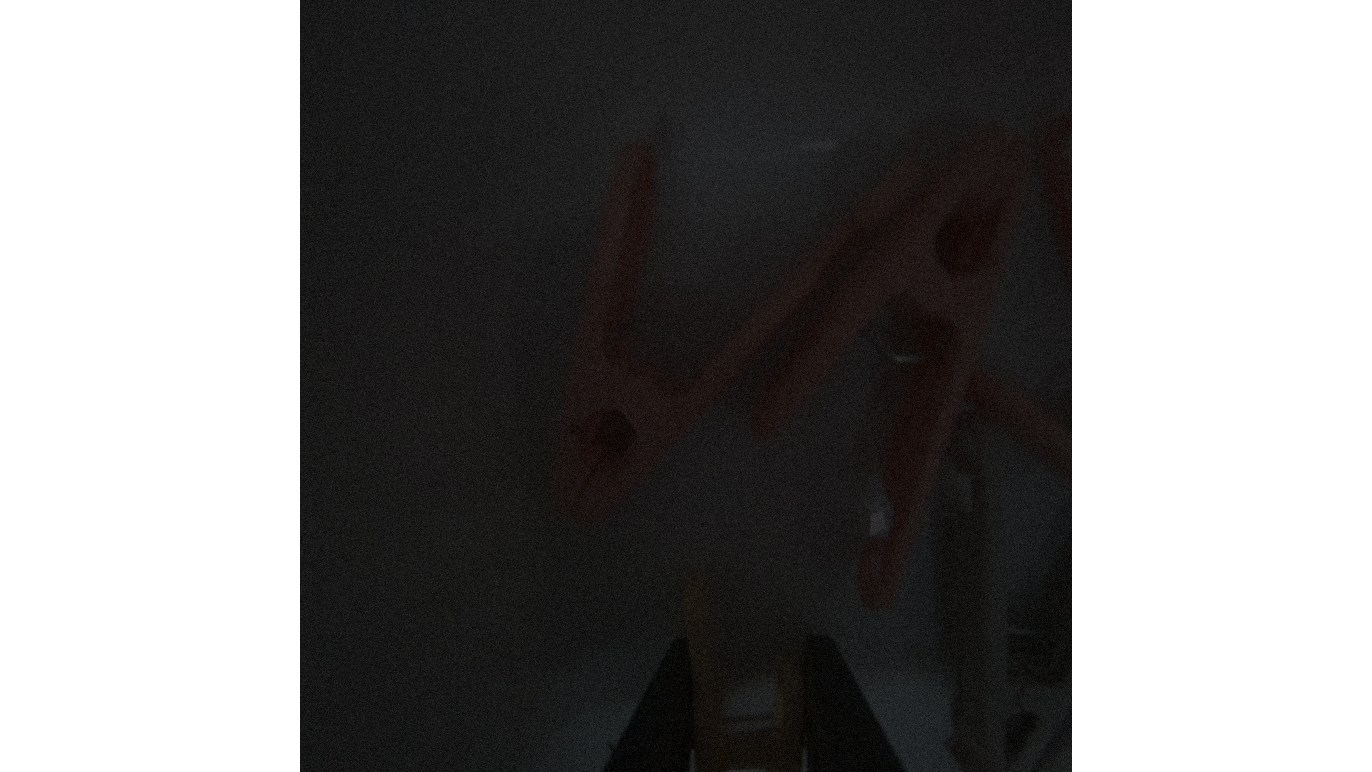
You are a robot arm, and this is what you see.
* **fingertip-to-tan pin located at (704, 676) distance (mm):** 13
